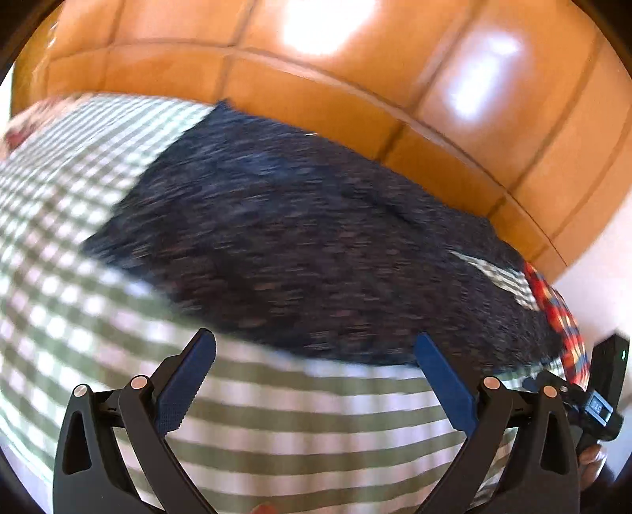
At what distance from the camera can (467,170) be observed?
1.660 feet

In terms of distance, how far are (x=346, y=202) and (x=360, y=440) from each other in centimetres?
21.6

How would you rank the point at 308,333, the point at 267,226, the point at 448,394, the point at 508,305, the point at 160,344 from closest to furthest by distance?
the point at 448,394 < the point at 160,344 < the point at 308,333 < the point at 267,226 < the point at 508,305

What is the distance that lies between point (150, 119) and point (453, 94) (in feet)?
1.948

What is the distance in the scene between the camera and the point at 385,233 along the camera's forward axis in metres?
0.251

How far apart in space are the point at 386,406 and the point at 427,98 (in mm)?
553

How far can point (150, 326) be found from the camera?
0.408ft

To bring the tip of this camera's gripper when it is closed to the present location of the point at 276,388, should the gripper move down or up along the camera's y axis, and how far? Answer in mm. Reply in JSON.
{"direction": "down", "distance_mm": 42}

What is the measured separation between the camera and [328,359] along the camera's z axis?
0.159 metres

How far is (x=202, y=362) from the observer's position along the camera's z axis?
0.090 m

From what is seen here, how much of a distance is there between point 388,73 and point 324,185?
35.1 cm

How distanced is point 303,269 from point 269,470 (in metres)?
0.141

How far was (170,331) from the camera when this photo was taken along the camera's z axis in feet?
0.423

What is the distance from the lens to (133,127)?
243 mm

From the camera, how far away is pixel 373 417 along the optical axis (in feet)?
0.477

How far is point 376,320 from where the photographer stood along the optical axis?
18.1cm

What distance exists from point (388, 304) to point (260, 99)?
455mm

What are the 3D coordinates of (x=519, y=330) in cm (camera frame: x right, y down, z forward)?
(29.7, 9.7, 25.0)

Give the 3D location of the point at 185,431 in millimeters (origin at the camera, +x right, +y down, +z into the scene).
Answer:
(-70, 91, 95)

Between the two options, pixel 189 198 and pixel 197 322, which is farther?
pixel 189 198

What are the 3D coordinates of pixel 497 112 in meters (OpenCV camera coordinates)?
(0.445, -0.367, 0.381)

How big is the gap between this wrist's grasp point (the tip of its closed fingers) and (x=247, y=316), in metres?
0.047

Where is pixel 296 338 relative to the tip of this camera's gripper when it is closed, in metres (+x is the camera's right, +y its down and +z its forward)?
(-0.011, 0.014, 0.021)

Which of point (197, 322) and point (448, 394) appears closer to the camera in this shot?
point (448, 394)

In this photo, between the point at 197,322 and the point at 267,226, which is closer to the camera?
the point at 197,322

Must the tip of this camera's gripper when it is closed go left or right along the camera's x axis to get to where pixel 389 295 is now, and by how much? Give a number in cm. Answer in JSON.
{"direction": "right", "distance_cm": 6.5}

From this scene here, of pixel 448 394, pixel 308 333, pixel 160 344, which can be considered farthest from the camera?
pixel 308 333
